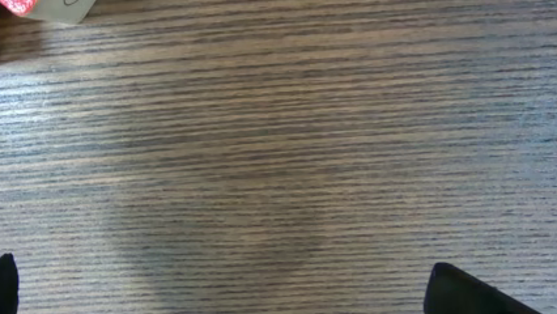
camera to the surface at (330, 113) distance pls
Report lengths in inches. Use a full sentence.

The surface at (330, 113) sits 4.8 in from the camera.

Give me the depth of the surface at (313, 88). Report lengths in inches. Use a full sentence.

The distance from the camera to the surface at (313, 88) is 4.7 in.

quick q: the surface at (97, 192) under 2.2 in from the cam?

nope

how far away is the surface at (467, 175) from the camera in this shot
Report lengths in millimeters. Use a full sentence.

The surface at (467, 175) appears at a camera distance of 129 mm.

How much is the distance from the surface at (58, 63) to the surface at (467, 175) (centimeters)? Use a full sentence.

The straight-line distance between the surface at (58, 63) and the surface at (467, 175) is 12.0 cm.

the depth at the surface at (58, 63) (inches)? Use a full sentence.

From where the picture was taken, the surface at (58, 63) is about 4.3 in away.

